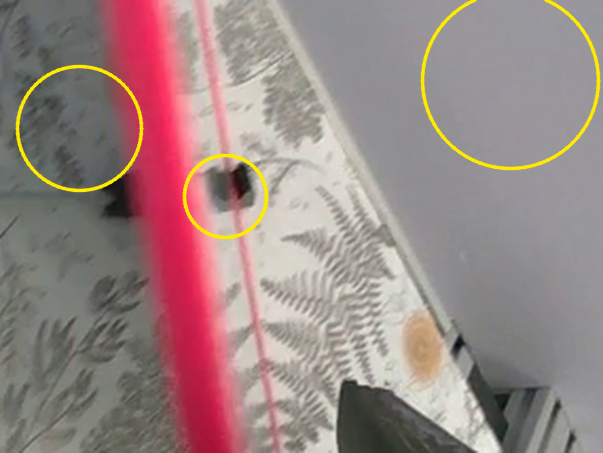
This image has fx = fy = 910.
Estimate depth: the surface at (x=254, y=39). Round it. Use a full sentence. Along the camera's viewing axis, the surface at (x=254, y=39) is 46 cm out.
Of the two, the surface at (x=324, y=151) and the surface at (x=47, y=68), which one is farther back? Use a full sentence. Between the surface at (x=324, y=151) and the surface at (x=47, y=68), the object deeper in the scene is the surface at (x=324, y=151).
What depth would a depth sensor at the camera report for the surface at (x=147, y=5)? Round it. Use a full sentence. Looking through the camera, the surface at (x=147, y=5) is about 9 cm away.
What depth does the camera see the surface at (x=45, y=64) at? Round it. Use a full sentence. The range from the camera to the surface at (x=45, y=64) is 35 cm.
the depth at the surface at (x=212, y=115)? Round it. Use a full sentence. Along the camera's viewing axis, the surface at (x=212, y=115) is 43 cm out.
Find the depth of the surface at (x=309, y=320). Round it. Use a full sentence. Looking through the camera, the surface at (x=309, y=320) is about 46 cm away.
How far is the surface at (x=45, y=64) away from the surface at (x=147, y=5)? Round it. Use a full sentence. Taking depth into account, the surface at (x=45, y=64) and the surface at (x=147, y=5) are 28 cm apart.
